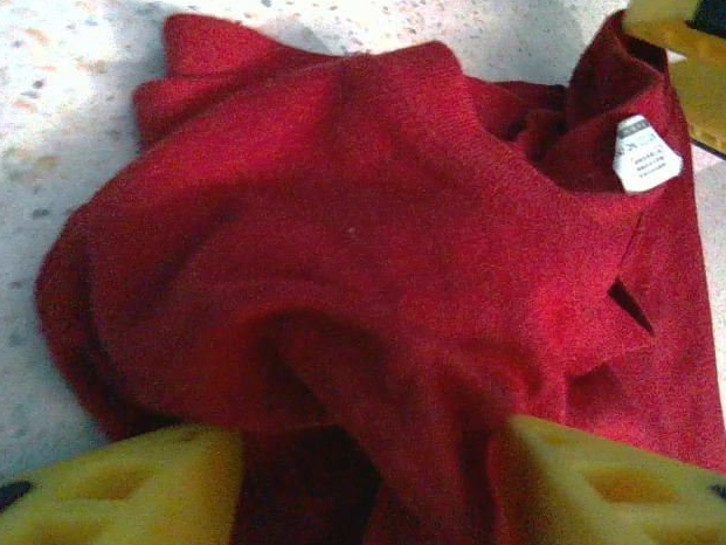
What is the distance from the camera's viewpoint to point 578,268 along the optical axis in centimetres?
10.9

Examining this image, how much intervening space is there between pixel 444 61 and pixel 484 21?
103 mm

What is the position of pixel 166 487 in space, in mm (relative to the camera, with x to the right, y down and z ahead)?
(-28, 30, 64)

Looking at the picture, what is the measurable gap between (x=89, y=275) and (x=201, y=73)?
0.049 metres

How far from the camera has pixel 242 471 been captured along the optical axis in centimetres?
9.2

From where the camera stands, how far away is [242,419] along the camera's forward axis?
0.285 ft

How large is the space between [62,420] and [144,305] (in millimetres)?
27

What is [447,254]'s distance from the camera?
0.096 meters

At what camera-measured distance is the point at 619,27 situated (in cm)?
17.3

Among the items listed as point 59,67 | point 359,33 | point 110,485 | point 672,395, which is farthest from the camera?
point 672,395

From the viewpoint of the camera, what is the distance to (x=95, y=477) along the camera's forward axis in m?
0.069

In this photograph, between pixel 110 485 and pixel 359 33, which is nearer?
pixel 110 485

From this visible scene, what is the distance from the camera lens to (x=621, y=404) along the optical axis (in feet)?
0.505

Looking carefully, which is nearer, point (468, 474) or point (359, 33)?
point (468, 474)

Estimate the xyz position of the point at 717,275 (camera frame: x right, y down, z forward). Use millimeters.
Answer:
(272, 2, 347)

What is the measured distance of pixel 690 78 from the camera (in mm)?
215

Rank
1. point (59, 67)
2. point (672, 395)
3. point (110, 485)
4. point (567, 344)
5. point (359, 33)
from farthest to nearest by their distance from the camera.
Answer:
point (672, 395), point (359, 33), point (567, 344), point (59, 67), point (110, 485)

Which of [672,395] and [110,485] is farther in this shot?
[672,395]

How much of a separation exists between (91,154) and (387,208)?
0.063m

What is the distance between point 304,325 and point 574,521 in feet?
0.173

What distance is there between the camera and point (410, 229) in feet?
0.315

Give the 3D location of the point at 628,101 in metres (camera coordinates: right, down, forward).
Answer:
(0.083, -0.054, 0.142)

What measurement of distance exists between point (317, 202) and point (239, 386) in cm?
4.0
